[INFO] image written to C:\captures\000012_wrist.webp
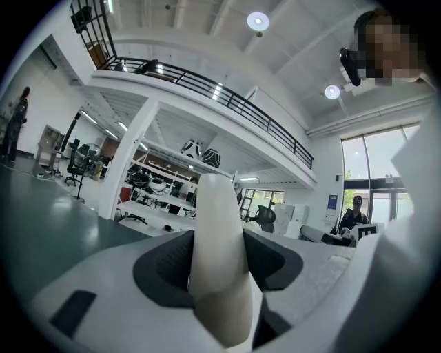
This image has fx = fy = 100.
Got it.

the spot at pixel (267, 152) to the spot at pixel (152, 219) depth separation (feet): 2.2
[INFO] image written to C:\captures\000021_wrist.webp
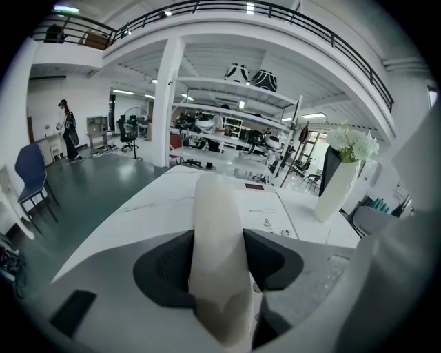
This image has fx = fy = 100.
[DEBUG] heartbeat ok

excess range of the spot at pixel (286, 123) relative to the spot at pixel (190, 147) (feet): 8.6
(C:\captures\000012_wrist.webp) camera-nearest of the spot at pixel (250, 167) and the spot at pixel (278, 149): spot at pixel (278, 149)
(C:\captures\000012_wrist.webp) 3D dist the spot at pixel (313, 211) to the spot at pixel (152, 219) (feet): 15.1
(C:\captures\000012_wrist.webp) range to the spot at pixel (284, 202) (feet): 12.9
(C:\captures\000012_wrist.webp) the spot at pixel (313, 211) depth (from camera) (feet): 9.0
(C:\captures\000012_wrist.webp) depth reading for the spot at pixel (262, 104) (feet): 9.2
